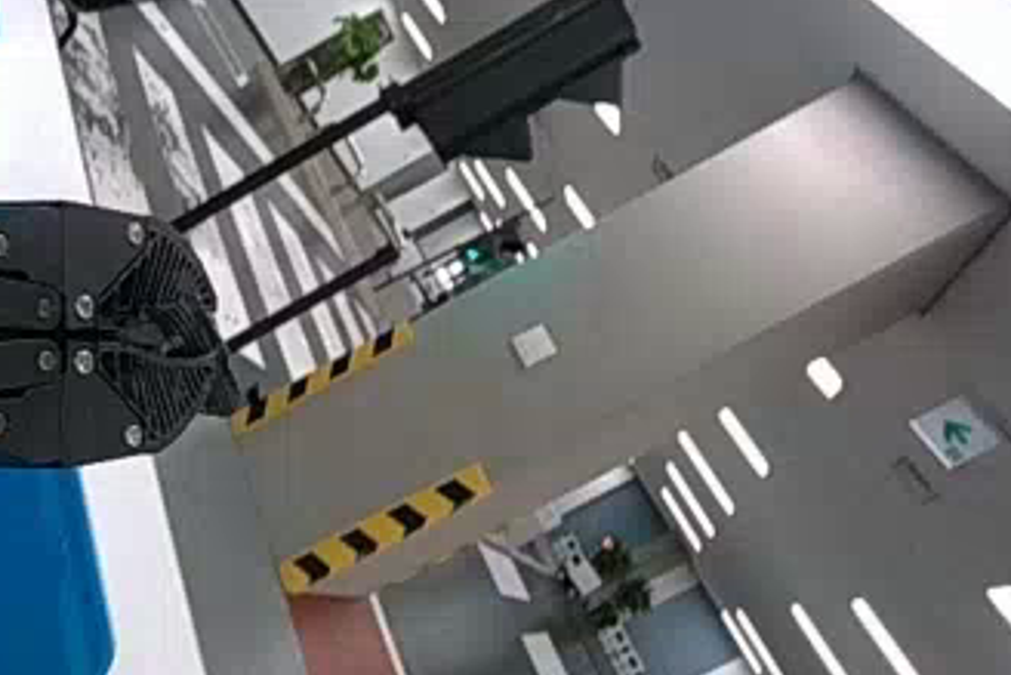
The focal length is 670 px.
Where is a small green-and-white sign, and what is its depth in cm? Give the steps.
Position in the image: (953, 433)
Endpoints: (935, 454), (976, 413)
Size in pixels = sqrt((976 - 935)**2 + (454 - 413)**2) = 58 px
Real size ~ 24.5 cm
Depth = focal length * real size / size in pixels = 670 * 24.5 / 58 = 283.0 cm
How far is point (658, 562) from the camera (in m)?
9.757
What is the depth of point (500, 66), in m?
2.018
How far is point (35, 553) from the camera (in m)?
0.281
